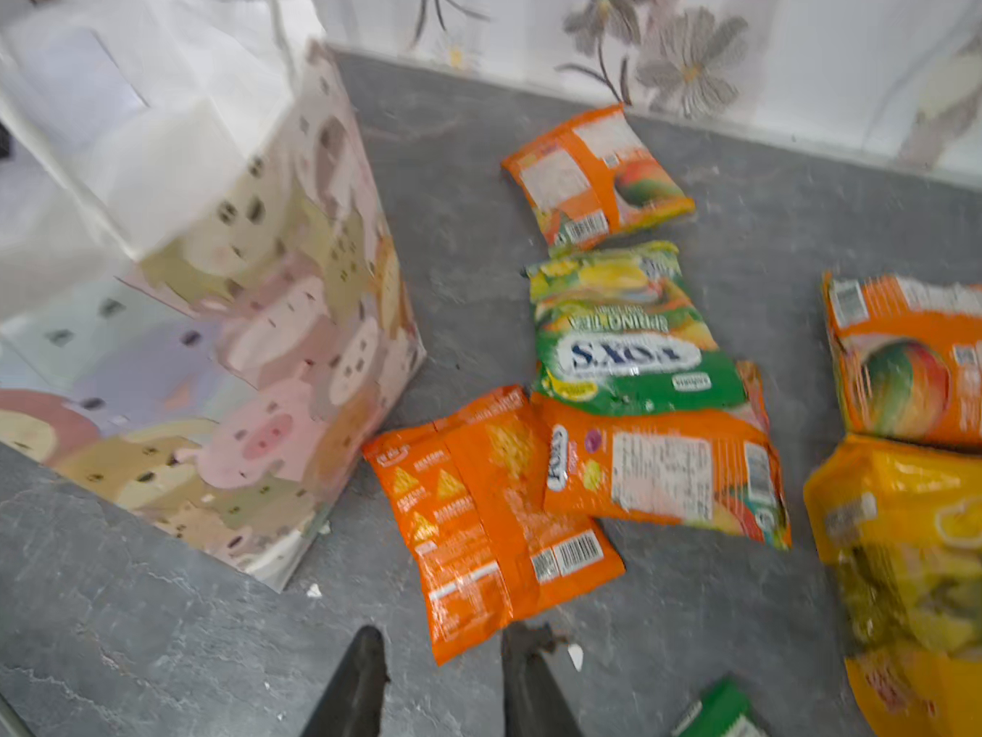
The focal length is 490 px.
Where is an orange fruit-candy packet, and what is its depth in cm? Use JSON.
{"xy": [591, 178], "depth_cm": 44.7}
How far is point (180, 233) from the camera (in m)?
0.14
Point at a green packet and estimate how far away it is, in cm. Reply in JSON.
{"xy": [630, 353], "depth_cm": 34.7}
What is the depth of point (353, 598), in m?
0.34
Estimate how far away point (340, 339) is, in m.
0.24
